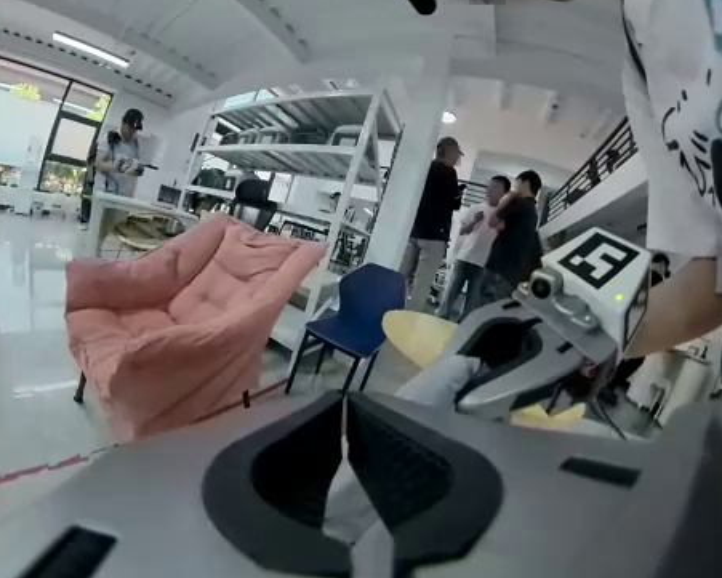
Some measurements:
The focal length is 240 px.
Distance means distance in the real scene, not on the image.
Prompt: The point at 178,306 and the point at 264,162: distance?
Response: 1.79 m

Prompt: What's the as-the-crow-flies distance from the point at 210,377 to the point at 349,337?
Response: 0.85 m

Prompt: The point at 264,162 — depth?
Response: 2.02 m

